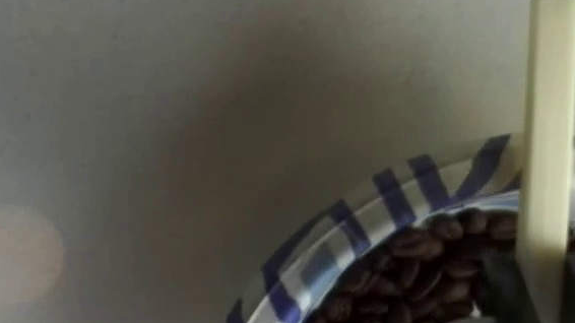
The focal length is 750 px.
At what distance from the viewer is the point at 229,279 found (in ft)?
0.634

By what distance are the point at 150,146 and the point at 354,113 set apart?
0.048 m

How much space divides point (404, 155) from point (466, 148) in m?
0.034

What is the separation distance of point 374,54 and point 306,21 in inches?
0.71

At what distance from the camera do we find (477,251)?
19.3cm

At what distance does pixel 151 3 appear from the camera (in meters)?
0.172

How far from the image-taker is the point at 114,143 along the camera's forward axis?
18.0 cm

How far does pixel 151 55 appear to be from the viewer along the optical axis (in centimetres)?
17.5

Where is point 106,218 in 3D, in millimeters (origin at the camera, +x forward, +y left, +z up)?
(185, 42, -14)

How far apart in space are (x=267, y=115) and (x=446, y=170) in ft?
0.159

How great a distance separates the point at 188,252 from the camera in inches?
7.47

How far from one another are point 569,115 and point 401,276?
0.220 ft

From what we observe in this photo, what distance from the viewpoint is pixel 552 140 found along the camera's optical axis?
0.145 metres

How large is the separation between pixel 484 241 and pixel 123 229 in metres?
0.091

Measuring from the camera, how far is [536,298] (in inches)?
5.84

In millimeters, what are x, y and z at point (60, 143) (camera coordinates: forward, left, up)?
(179, 50, 4)

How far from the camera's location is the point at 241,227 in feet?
0.622

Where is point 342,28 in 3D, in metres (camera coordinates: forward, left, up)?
(0.178, -0.013, 0.031)

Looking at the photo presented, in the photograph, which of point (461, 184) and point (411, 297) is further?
point (411, 297)

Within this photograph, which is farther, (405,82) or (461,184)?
(405,82)
